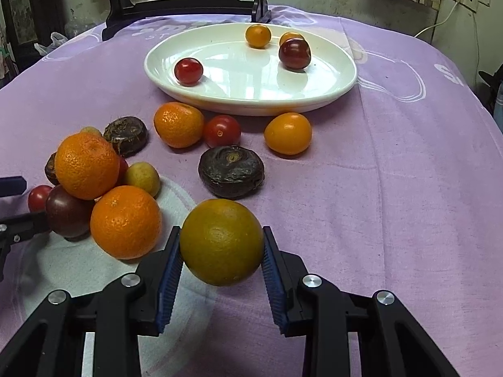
The yellow-green round fruit — how wide is it in reality? (in mm) Format: JSON
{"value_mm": 36}
Which is farther out, the black wooden screen stand or the purple tablecloth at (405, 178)? Format: JSON
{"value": "black wooden screen stand"}
Out of the white oval plate and the yellow-green round fruit, which is closer in? Format: JSON
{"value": "yellow-green round fruit"}
